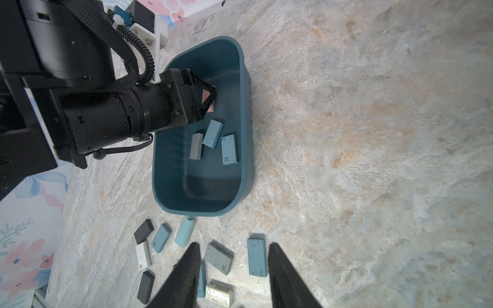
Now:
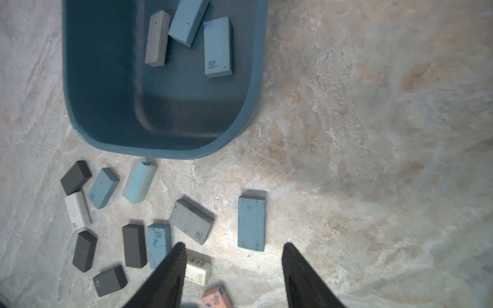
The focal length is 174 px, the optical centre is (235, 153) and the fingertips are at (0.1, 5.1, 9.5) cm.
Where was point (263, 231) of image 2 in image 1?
[264, 262]
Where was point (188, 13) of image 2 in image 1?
[212, 133]
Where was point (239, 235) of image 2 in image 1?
[249, 266]
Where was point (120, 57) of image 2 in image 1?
[176, 157]
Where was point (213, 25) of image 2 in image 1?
[226, 138]
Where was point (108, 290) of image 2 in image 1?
out of view
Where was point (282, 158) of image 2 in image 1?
[271, 211]
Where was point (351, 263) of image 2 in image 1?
[324, 283]
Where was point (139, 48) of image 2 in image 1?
[186, 150]
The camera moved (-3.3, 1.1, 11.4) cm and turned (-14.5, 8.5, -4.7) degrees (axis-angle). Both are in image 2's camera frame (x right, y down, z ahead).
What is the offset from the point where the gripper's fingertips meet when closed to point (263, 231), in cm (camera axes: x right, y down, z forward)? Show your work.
Same point in image 1: (264, 262)
Lens distortion: small
Without the rotation = (264, 262) rotated by (14.5, -8.5, 4.7) degrees = (230, 208)
Shift in x = 230 - 263 = -33 px
Pixels from centre = 230 - 235 = -5 px
Depth = (focal length * move right - pixels from centre * move ahead) / shift = (174 * (-3.3) - (-5) * 11.4) / (-33) = (-574.2 - (-57)) / (-33) = -517.2 / (-33) = 15.7 cm
Right of the camera ~ 2.5 cm
Down from the camera ~ 6.6 cm
Offset = (right, down, depth) - fingertips = (2.5, 6.6, 15.7) - (0.1, 5.1, 9.5) = (2.4, 1.5, 6.2) cm
If I closed now, would that point be between the fingertips? no
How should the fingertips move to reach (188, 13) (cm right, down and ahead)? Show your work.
Same point in image 1: (212, 133)
Lens distortion: small, but non-square pixels can throw off triangulation
Estimated depth ~ 16.3 cm
Right of the camera ~ -4.4 cm
Down from the camera ~ -12.3 cm
Offset = (right, down, depth) - fingertips = (-4.4, -12.3, 16.3) - (0.1, 5.1, 9.5) = (-4.5, -17.4, 6.8) cm
If I closed now, would that point be between the fingertips? no
